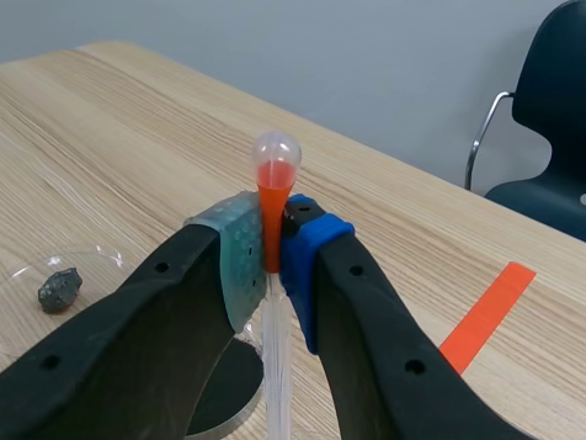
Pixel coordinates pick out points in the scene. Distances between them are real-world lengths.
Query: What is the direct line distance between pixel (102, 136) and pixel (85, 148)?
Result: Approximately 2.8 centimetres
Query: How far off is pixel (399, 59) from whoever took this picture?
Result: Approximately 89.1 centimetres
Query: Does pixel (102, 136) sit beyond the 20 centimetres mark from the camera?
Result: Yes
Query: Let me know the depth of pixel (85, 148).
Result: Approximately 47.7 centimetres
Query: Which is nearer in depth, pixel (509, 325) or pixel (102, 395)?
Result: Pixel (102, 395)
